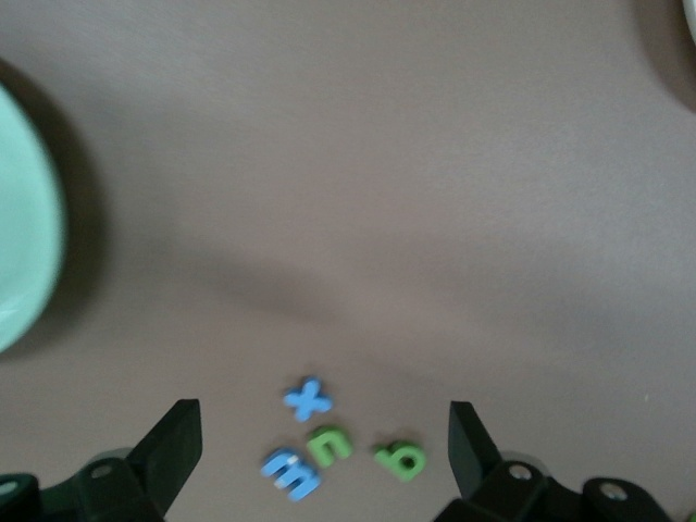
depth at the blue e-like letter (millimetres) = 288
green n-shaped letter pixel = [330, 444]
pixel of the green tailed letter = [400, 459]
